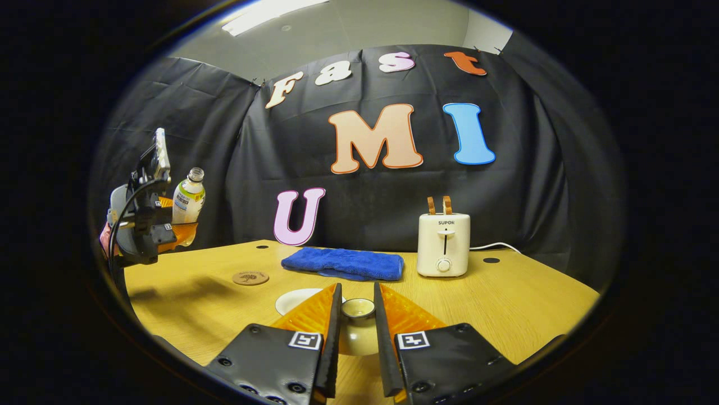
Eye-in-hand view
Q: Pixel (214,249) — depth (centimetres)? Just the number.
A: 58.8
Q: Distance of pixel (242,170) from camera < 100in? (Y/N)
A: Y
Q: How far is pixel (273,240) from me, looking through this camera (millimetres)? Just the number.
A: 912
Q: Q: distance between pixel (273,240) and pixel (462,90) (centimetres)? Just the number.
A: 129.3
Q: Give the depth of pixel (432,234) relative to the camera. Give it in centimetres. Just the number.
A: 38.6
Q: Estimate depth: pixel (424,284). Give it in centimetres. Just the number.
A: 35.3
